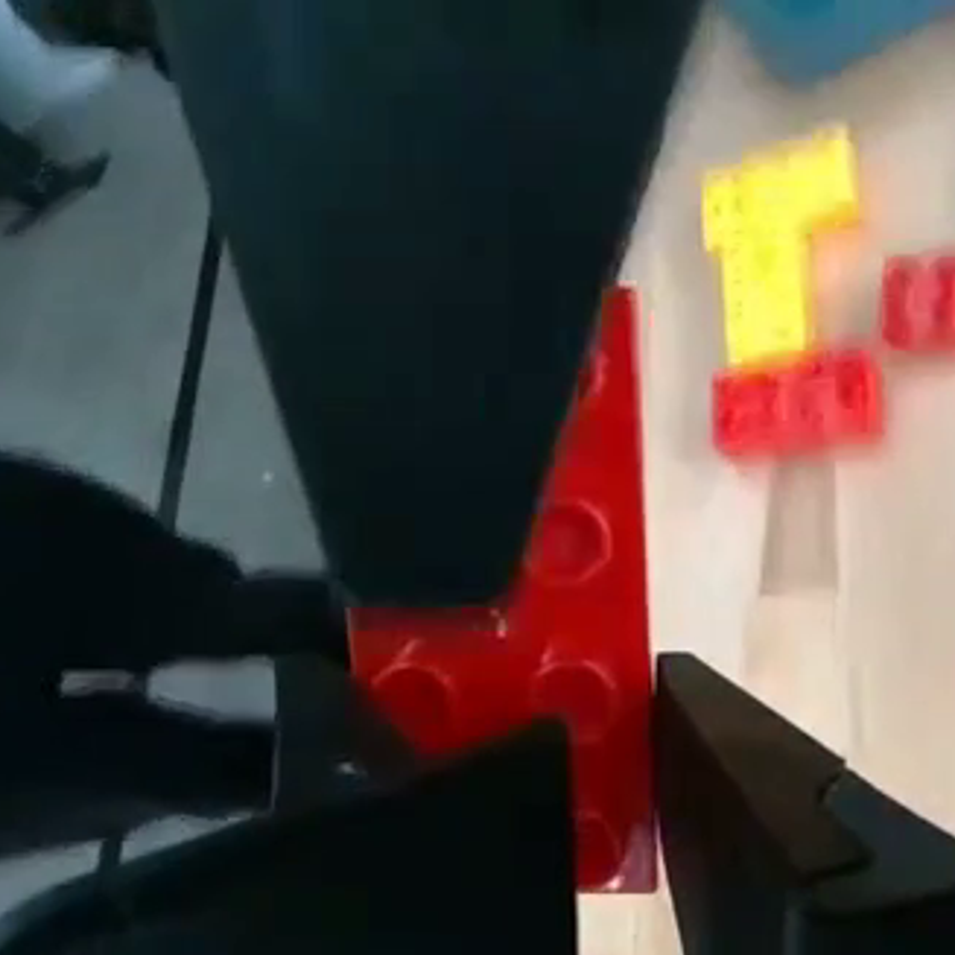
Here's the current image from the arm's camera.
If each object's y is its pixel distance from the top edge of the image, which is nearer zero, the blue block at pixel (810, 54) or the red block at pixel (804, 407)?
The blue block
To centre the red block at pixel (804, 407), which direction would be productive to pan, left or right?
Right
